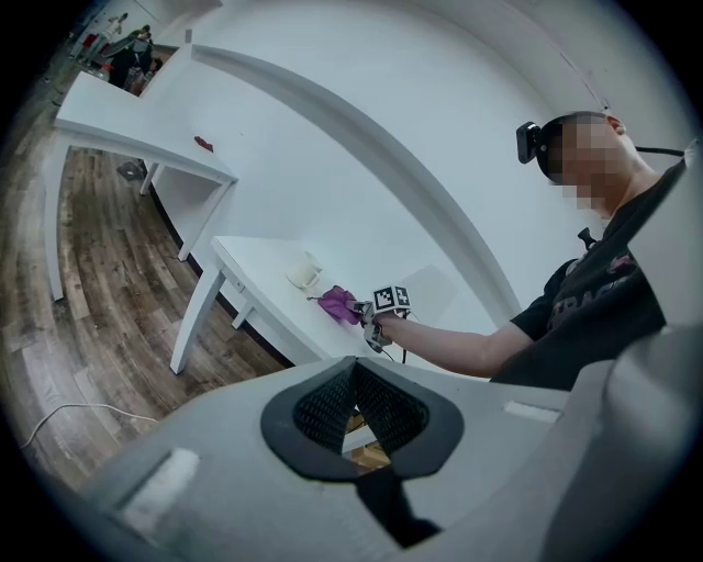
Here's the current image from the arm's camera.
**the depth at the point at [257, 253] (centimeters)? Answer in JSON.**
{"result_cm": 44.5}

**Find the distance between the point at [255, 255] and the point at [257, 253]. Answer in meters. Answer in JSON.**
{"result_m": 0.020}

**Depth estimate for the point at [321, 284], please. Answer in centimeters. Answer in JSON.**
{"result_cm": 67.8}

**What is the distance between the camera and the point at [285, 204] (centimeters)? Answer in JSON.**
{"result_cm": 86.5}

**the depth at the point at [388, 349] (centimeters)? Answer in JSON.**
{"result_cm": 68.0}

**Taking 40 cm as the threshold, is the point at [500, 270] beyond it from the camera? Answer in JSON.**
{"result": true}

